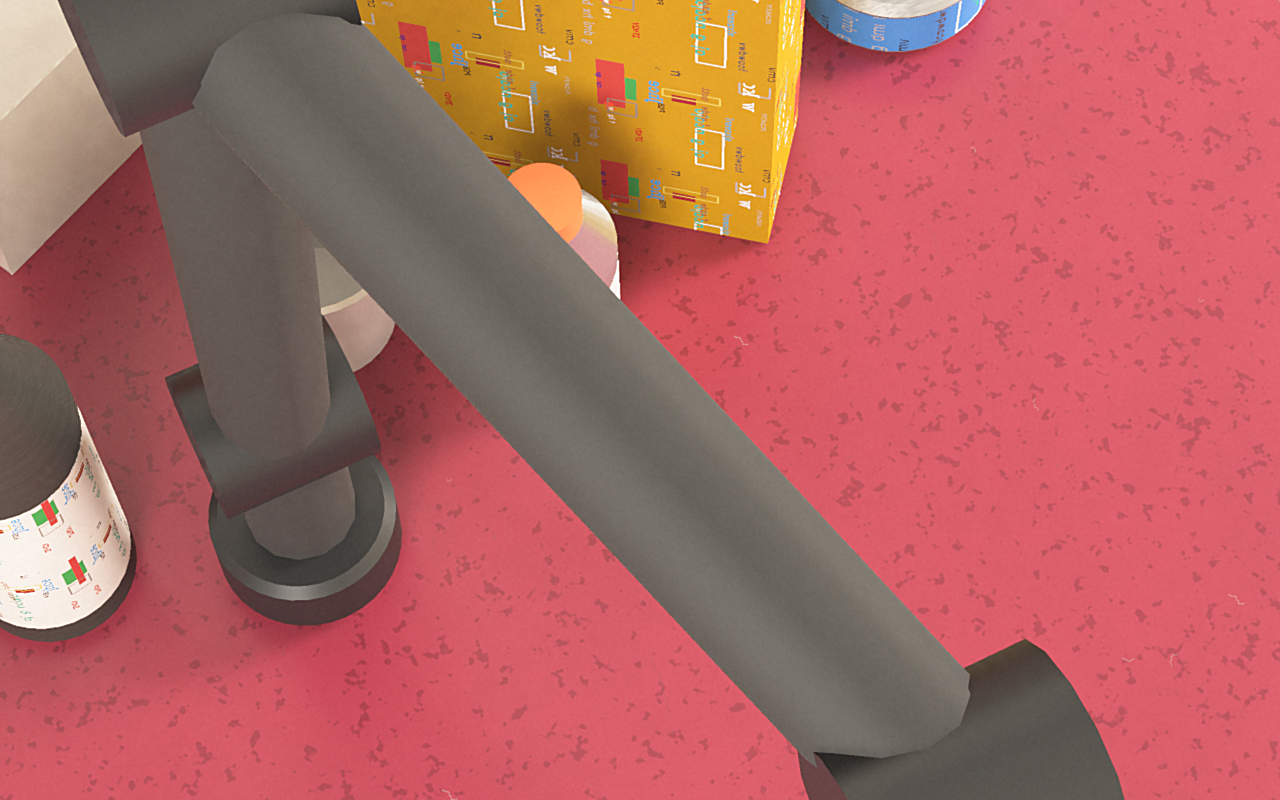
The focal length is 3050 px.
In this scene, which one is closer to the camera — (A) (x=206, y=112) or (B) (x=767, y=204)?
(A) (x=206, y=112)

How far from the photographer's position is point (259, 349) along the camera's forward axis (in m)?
0.93

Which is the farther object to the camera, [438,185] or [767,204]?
[767,204]

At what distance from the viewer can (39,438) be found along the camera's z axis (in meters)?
1.05

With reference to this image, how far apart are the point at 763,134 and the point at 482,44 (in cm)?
11.2

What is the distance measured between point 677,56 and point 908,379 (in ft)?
0.58

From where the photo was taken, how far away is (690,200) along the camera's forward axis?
1.23 metres

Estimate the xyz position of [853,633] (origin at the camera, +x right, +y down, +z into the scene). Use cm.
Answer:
(4.9, 5.3, 69.8)

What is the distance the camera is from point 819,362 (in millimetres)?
1222

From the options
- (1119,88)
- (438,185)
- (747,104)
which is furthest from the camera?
(1119,88)

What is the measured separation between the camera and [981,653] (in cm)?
116.9

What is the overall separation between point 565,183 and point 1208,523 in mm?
288

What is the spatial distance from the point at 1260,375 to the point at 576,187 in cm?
29.4

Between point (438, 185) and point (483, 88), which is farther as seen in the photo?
point (483, 88)

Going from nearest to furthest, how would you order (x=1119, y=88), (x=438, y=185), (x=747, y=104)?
(x=438, y=185)
(x=747, y=104)
(x=1119, y=88)

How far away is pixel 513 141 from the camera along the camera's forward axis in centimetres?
121.5

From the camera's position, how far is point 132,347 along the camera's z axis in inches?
48.40

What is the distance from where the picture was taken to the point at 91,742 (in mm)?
1159

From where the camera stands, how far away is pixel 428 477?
3.949 feet

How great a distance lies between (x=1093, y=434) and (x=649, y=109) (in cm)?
21.9

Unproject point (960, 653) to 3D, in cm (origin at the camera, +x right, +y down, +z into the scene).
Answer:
(12.3, 9.7, 117.0)

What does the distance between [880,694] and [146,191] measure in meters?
0.64

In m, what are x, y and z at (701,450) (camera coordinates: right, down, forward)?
(0.014, 0.011, 0.695)
